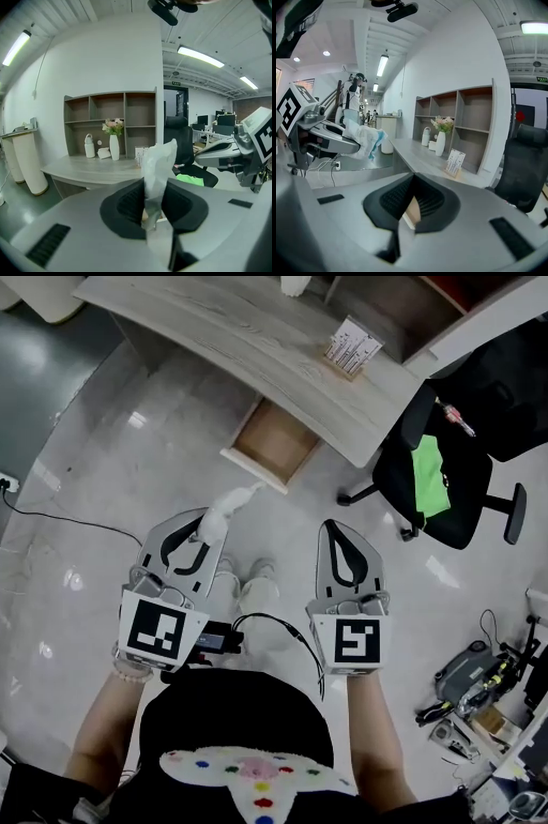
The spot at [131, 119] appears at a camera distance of 76.2 centimetres.
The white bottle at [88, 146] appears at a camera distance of 71.5 centimetres.
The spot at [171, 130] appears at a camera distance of 102.0 centimetres.
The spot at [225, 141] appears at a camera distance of 12.9 centimetres.
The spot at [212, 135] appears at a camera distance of 180.0 centimetres.
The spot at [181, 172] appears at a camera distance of 83.0 centimetres.
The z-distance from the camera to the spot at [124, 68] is 69.3 centimetres.
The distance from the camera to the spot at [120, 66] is 69.3 centimetres.
